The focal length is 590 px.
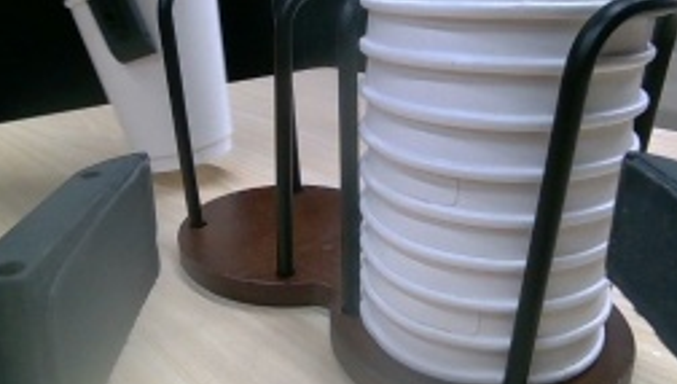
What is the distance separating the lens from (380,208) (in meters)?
0.18

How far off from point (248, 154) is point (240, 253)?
0.17 meters

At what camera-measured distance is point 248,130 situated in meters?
0.48

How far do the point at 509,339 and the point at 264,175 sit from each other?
0.23 m

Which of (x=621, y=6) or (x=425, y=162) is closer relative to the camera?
(x=621, y=6)

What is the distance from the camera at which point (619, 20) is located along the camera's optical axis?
0.13 meters

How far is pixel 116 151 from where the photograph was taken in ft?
1.39

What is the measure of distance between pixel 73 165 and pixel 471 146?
325 millimetres

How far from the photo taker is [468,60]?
0.475ft

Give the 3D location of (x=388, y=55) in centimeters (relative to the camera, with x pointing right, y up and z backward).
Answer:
(1.4, 3.8, -16.1)

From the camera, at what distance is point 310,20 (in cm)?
119.8

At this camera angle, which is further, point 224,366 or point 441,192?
point 224,366

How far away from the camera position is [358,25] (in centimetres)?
18.6

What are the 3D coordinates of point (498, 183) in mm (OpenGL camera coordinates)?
(43, 2, -157)

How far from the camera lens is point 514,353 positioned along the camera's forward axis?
0.557ft

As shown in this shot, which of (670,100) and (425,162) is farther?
(670,100)

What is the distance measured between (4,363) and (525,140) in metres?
0.12

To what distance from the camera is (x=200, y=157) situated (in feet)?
1.16

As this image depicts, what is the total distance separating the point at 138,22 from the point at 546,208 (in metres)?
0.24

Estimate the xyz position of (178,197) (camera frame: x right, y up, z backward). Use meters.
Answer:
(-0.095, -0.003, -0.348)

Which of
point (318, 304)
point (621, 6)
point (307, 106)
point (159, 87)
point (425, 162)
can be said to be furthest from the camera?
point (307, 106)

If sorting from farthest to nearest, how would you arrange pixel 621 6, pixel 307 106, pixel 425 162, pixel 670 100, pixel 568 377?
pixel 670 100 > pixel 307 106 > pixel 568 377 > pixel 425 162 > pixel 621 6

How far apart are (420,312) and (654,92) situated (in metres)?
0.10
